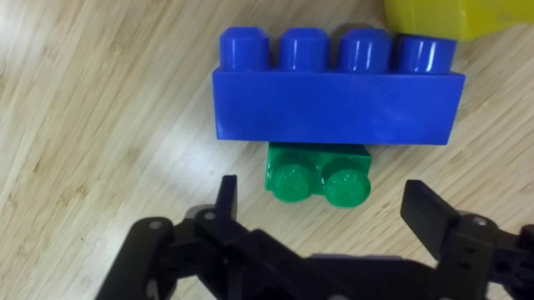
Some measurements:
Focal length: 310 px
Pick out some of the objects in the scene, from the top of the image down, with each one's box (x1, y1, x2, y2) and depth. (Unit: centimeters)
yellow toy block: [384, 0, 534, 40], 10.1 cm
blue toy block: [213, 28, 465, 145], 15.4 cm
green toy block: [265, 142, 372, 208], 16.5 cm

